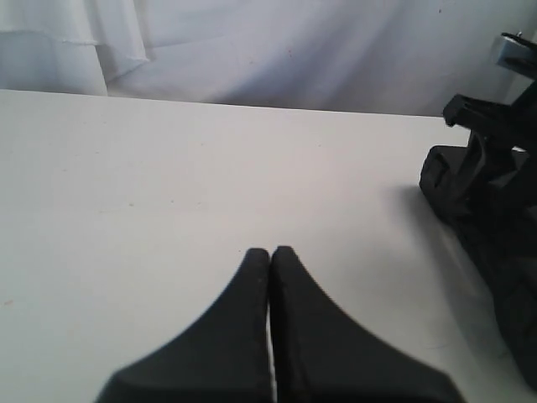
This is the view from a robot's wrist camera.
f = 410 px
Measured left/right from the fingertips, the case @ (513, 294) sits 178 mm to the right.
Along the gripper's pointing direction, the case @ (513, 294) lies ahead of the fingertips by 156 mm.
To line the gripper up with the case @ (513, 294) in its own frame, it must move 111 mm down.
